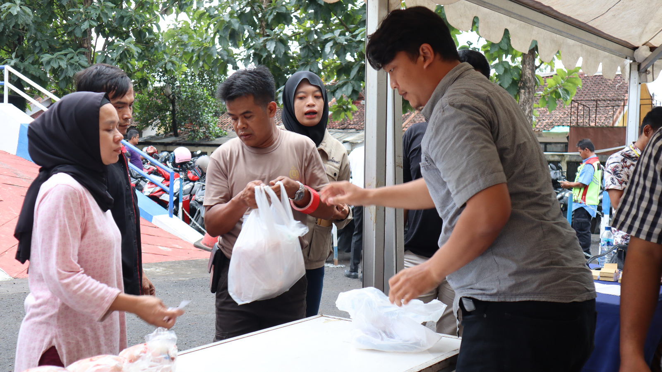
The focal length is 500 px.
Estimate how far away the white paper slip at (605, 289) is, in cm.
265.2
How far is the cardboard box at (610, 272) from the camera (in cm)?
289.8
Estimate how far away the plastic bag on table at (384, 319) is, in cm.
177.8
